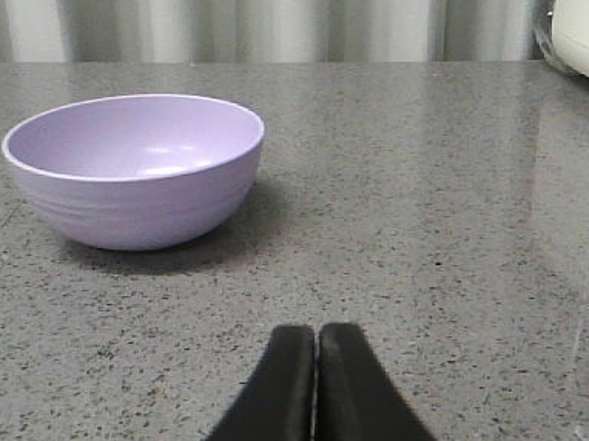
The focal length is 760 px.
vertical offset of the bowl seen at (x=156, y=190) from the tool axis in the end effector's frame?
Shift 5.4 cm down.
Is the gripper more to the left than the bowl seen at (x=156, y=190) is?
no
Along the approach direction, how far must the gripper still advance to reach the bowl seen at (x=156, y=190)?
That'd be 22.6 cm.
